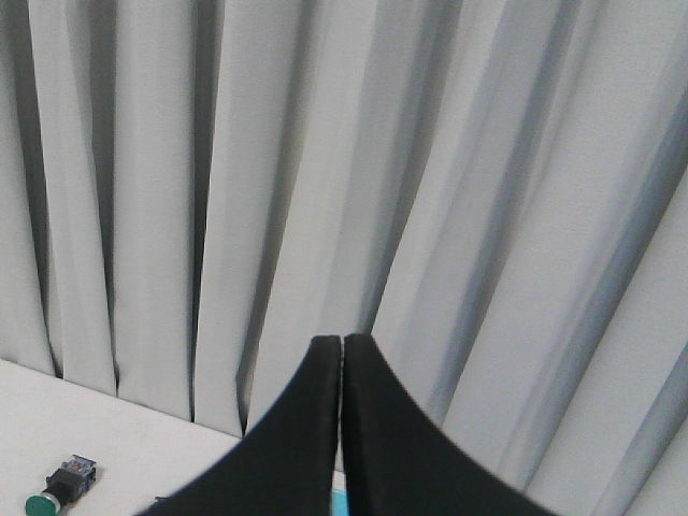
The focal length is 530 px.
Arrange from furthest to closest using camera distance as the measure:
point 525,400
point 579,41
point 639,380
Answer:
point 525,400, point 639,380, point 579,41

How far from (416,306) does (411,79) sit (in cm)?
24.1

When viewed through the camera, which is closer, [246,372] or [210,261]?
[210,261]

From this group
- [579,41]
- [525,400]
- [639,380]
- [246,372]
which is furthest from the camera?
[246,372]

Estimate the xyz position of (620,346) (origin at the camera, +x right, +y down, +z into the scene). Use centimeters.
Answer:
(29.1, 10.5, 55.4)

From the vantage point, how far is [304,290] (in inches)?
23.71

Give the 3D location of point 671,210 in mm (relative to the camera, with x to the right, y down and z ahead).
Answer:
(312, -33, 504)

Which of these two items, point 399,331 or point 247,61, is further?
point 399,331

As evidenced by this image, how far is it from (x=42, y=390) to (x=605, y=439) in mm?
742

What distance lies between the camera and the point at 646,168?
0.496 meters

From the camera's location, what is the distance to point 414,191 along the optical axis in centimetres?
56.4

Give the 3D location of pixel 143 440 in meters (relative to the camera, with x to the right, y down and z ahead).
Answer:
(-0.264, 0.261, 0.716)

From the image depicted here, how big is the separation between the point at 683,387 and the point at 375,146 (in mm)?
421

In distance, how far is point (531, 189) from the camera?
0.539 metres

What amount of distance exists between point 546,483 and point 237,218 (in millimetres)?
490

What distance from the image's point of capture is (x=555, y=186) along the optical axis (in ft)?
1.678

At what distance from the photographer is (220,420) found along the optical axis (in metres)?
0.741

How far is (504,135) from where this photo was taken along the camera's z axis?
0.522 m

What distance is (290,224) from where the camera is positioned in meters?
0.584

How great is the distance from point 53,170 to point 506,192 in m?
0.502

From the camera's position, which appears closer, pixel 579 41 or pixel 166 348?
pixel 579 41

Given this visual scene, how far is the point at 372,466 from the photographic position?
0.067 meters

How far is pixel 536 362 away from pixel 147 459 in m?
0.499
